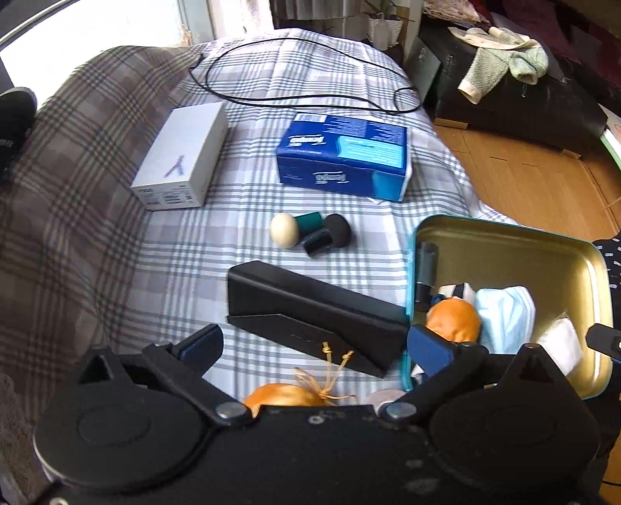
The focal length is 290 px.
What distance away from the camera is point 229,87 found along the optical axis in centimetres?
49.6

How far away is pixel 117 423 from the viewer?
0.045m

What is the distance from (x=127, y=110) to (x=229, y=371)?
0.393m

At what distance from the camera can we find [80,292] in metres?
0.219

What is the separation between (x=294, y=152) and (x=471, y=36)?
105.2 centimetres

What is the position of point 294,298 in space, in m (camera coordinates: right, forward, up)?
(-0.020, 0.238, -0.035)

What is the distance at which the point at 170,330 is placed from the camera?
281mm

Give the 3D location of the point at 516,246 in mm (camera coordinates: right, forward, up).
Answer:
(245, 300, 12)

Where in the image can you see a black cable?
[295,78]

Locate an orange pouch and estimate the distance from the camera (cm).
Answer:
(287, 394), 21.4 cm

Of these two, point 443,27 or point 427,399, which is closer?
point 427,399

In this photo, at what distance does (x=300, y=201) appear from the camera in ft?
1.172

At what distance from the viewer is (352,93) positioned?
1.566ft

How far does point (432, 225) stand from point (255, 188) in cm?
22.6

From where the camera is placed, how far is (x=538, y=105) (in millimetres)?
800

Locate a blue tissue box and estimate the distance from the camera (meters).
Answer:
[346, 155], 0.312 meters

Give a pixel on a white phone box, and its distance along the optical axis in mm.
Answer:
(183,155), 334 mm

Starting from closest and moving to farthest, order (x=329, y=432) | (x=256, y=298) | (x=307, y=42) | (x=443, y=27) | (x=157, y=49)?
(x=329, y=432) < (x=256, y=298) < (x=157, y=49) < (x=307, y=42) < (x=443, y=27)

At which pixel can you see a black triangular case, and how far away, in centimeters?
(311, 311), 23.8 centimeters

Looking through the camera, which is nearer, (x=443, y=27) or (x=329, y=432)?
(x=329, y=432)

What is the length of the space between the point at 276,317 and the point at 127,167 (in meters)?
0.300

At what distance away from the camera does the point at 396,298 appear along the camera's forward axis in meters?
0.292
